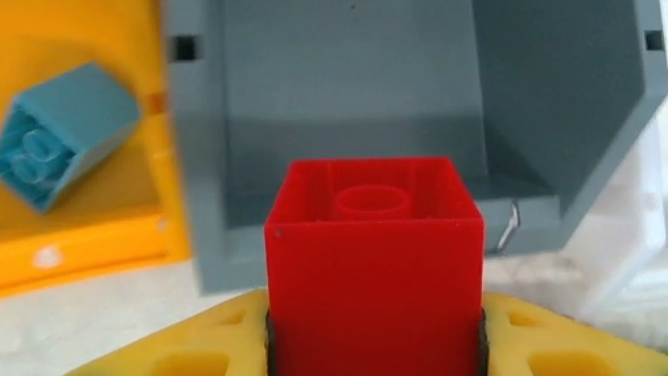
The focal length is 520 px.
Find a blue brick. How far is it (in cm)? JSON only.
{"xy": [57, 133], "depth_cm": 19.0}
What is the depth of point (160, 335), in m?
0.074
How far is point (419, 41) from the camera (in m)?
0.266
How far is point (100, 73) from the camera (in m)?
0.217
